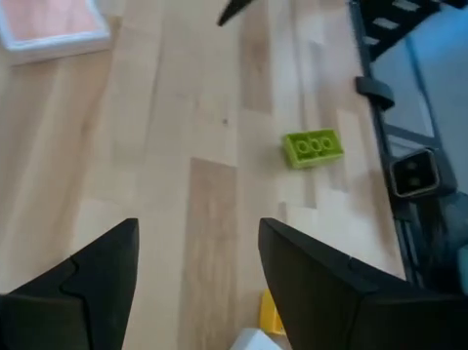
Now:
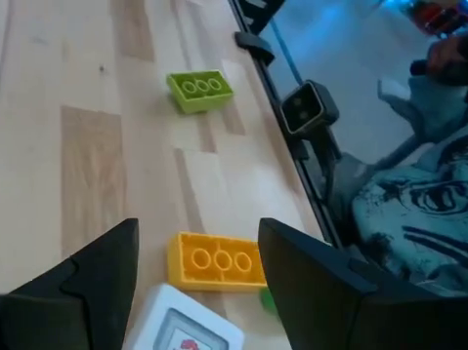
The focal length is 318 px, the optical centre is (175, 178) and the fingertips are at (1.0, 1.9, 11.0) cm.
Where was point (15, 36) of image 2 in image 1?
[160, 92]
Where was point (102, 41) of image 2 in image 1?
[227, 93]
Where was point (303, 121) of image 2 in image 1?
[413, 187]
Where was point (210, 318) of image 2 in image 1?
out of view
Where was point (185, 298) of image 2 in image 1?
[271, 344]
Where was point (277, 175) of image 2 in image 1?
[374, 232]
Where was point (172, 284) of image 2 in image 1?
[264, 330]
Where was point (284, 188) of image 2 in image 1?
[379, 246]
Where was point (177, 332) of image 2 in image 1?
out of view
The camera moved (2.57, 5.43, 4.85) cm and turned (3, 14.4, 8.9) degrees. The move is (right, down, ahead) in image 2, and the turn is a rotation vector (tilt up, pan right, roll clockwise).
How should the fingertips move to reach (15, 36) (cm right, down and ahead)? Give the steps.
Match in image 1: (160, 92)
Lens distortion: small
Corrected for the turn = (160, 92) rotated by (-3, -14.4, -8.9) degrees = (66, 116)
Shift in y = 116 − 36 = 80 px
Pixels from centre = 116 − 178 = -62 px
Depth = (focal length × move down − pixels from centre × move ahead) ÷ shift = (318 × 5.43 − (-62) × 4.85) ÷ 80 = (1726.74 − (-300.7)) ÷ 80 = 2027.44 ÷ 80 = 25.3 cm
Right of the camera ≈ -12.8 cm
Down from the camera ≈ -11.5 cm
From the fingertips = (right, down, depth) − fingertips = (-12.8, -11.5, 25.3) − (1.0, 1.9, 11.0) = (-13.8, -13.4, 14.3) cm
If I closed now, would that point be between the fingertips? no
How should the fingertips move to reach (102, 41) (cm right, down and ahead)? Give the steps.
Match in image 1: (227, 93)
Lens distortion: small
Corrected for the turn = (227, 93) rotated by (-3, -14.4, -8.9) degrees = (134, 110)
Shift in y = 110 − 41 = 69 px
Pixels from centre = 110 − 178 = -68 px
Depth = (focal length × move down − pixels from centre × move ahead) ÷ shift = (318 × 5.43 − (-68) × 4.85) ÷ 69 = (1726.74 − (-329.8)) ÷ 69 = 2056.54 ÷ 69 = 29.8 cm
Right of the camera = (x − centre x) × depth ÷ focal length = (102 − 175) × 29.8 ÷ 318 = -6.8 cm
Down from the camera = (y − centre y) × depth ÷ focal length = (41 − 178) × 29.8 ÷ 318 = -12.8 cm
From the fingertips = (right, down, depth) − fingertips = (-6.8, -12.8, 29.8) − (1.0, 1.9, 11.0) = (-7.8, -14.7, 18.8) cm
If I closed now, would that point be between the fingertips? no
